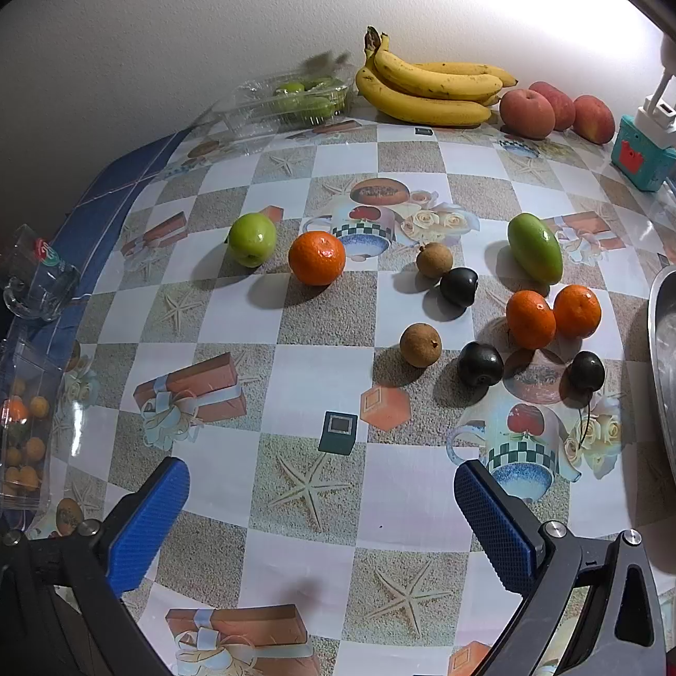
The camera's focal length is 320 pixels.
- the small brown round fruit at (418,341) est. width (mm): 25
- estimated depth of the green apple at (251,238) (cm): 22.2
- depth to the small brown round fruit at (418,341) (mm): 175
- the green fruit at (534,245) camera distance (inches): 6.9
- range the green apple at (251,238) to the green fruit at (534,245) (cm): 20.7
